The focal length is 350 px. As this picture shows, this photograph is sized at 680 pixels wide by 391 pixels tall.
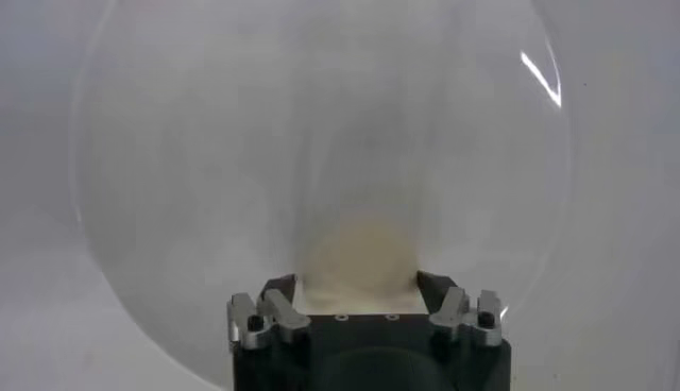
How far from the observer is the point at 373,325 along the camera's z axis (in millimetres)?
157

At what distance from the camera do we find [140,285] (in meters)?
0.203

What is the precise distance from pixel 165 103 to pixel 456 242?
0.214 meters

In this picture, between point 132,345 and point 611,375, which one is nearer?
point 132,345

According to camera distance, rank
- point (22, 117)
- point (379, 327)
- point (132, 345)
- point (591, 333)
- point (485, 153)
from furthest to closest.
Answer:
point (591, 333), point (485, 153), point (132, 345), point (22, 117), point (379, 327)

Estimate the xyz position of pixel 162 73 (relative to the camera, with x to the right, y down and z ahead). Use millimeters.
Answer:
(-102, -72, 196)

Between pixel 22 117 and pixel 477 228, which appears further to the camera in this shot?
pixel 477 228

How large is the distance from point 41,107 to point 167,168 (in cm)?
7.2

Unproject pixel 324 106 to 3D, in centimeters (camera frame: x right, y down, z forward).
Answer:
(-1.2, -6.1, 22.5)

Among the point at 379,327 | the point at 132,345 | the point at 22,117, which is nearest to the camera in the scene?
the point at 379,327

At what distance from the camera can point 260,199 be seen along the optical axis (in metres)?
0.223

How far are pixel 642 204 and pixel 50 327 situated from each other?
45.4 cm

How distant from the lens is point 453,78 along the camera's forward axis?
0.789ft

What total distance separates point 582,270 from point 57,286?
38.6 cm

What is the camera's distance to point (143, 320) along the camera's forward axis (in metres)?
0.205

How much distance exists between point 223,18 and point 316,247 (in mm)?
149

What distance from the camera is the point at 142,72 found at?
19.1 centimetres

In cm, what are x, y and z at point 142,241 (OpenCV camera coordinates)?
(-11.7, 2.3, 20.3)

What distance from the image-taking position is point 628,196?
0.299 meters

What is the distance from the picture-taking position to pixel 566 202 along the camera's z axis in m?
0.277

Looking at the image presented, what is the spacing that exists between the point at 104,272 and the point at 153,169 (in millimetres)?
63

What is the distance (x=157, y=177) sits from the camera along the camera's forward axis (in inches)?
8.07

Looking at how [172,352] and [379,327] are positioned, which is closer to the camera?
[379,327]
